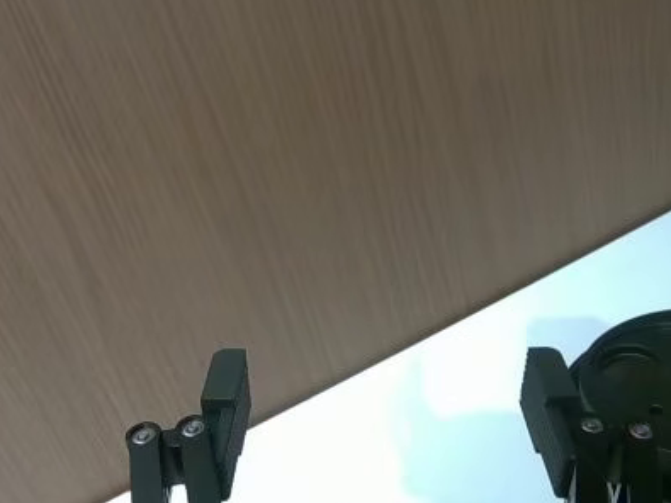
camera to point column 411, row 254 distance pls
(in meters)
It's roughly 0.428 meters from the lens.
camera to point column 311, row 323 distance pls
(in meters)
It's roughly 0.415 meters from the lens.
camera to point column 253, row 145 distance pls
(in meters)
It's roughly 0.364 meters from the lens.
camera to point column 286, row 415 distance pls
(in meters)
It's roughly 0.419 meters from the lens.
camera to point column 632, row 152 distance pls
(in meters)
It's roughly 0.475 meters from the lens.
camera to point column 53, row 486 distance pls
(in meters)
It's roughly 0.382 meters from the lens.
